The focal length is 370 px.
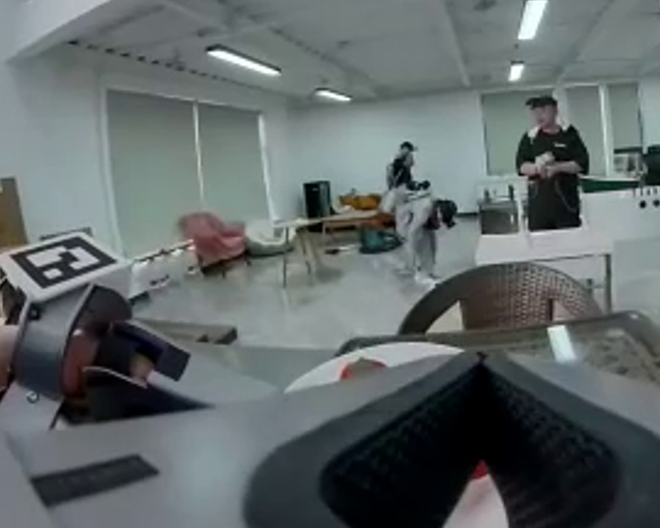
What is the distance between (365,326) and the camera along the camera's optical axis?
2871 mm

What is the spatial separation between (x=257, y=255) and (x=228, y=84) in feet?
8.003

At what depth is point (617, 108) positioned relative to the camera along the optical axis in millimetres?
3380

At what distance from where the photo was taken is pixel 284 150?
5399 mm

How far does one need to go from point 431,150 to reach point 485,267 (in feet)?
12.896

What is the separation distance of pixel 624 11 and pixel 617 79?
1.279 metres

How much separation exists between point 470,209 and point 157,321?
3692 millimetres

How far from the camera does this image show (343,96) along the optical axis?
185.59 inches

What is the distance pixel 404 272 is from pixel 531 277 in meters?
2.975

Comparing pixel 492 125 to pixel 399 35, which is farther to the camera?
pixel 492 125

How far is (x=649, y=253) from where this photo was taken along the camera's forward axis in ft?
8.740

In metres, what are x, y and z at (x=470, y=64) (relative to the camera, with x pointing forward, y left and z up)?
(3.807, -1.566, 2.395)

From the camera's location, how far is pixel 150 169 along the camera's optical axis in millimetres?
4574

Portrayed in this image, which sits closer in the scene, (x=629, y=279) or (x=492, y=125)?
(x=629, y=279)

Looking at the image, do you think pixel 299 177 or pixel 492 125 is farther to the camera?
pixel 299 177

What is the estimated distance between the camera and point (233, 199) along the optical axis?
567.7cm

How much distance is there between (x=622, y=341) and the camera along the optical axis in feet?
1.685

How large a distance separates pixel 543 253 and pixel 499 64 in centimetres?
333.9

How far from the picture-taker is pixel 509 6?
2.561m

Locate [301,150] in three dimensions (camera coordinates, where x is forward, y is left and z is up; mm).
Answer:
(5260, 447, 1557)

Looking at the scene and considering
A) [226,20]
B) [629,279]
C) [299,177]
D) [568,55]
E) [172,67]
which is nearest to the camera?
[629,279]

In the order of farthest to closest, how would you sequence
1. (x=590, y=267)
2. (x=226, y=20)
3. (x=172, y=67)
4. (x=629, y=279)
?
1. (x=172, y=67)
2. (x=226, y=20)
3. (x=629, y=279)
4. (x=590, y=267)

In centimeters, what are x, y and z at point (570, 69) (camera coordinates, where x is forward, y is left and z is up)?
(342.0, -283.2, 235.8)
